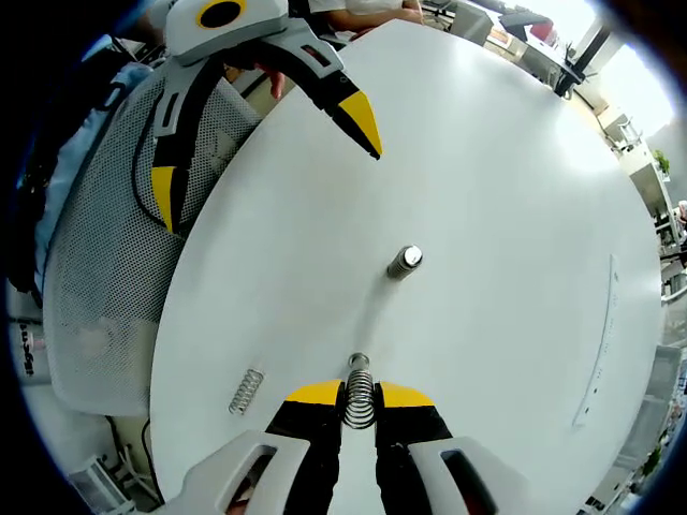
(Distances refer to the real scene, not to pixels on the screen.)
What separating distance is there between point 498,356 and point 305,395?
191mm

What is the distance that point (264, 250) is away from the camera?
0.194 metres

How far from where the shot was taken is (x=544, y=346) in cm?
18.1

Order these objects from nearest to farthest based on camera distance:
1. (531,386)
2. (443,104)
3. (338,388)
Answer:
(338,388), (531,386), (443,104)

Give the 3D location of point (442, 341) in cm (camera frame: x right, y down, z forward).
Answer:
(7.8, 5.9, 18.4)

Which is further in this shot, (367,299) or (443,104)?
(443,104)

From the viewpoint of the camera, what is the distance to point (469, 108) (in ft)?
0.741

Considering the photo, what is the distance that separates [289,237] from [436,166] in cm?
16.5

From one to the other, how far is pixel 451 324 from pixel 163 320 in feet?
0.975

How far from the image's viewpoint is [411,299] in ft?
0.620

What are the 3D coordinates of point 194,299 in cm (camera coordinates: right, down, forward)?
(-16.0, 2.5, 18.7)

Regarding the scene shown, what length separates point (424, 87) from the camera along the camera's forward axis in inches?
9.07

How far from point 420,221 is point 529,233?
13.8cm

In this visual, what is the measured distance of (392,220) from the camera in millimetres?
199

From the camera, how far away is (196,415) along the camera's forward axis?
0.556ft

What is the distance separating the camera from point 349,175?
20.5cm

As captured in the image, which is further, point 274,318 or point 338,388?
point 274,318

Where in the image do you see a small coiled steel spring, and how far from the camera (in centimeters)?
(359, 399), 9.1 centimeters
